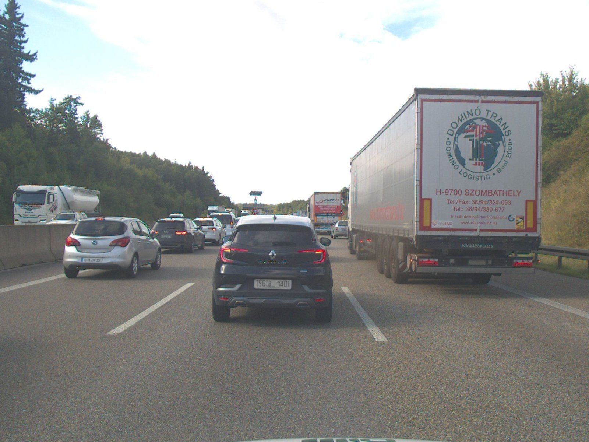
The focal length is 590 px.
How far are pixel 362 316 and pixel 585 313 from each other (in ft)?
12.8

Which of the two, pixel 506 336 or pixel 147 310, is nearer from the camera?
pixel 506 336

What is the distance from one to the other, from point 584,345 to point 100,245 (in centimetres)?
1097

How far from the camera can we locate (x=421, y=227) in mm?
11362

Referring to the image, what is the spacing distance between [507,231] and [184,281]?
24.5 ft

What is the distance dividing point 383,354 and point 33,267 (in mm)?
14330

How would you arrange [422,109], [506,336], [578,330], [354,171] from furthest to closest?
[354,171] → [422,109] → [578,330] → [506,336]

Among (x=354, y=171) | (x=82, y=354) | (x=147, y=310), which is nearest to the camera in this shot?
(x=82, y=354)

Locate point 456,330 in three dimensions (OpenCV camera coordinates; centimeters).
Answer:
(230, 148, 837)

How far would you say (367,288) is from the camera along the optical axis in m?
13.3

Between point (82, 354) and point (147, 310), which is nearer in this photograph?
point (82, 354)

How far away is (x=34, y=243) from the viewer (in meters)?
18.9

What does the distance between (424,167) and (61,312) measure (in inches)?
276

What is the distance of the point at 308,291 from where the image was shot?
8.34 m

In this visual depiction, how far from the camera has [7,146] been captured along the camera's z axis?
73.1 m

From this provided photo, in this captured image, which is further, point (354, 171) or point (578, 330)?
point (354, 171)

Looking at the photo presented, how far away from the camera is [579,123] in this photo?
49591 millimetres

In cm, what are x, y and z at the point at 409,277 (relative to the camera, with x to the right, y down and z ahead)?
(278, 130, 1430)

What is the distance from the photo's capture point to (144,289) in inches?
503

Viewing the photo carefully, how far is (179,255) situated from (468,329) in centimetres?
1744

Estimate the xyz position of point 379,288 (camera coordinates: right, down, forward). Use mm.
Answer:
(1888, 1425, 13100)

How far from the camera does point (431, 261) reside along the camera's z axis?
38.6 ft

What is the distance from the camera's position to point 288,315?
9.12 metres
